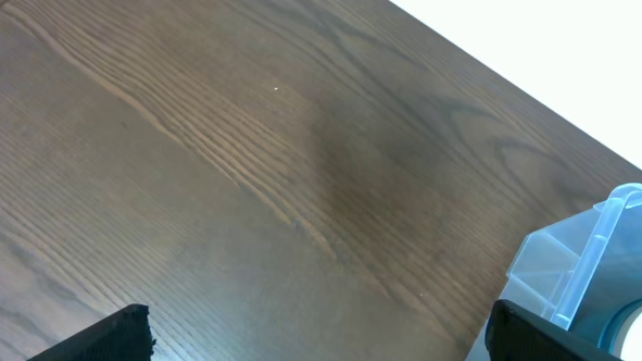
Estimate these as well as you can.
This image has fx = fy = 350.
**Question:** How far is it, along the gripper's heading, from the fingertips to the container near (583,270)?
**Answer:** 15.9 cm in the pointing direction.

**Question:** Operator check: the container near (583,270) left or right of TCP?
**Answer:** Looks like right.

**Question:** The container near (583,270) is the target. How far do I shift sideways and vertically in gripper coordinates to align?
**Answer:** Shift 22.2 cm to the right and 10.7 cm down.

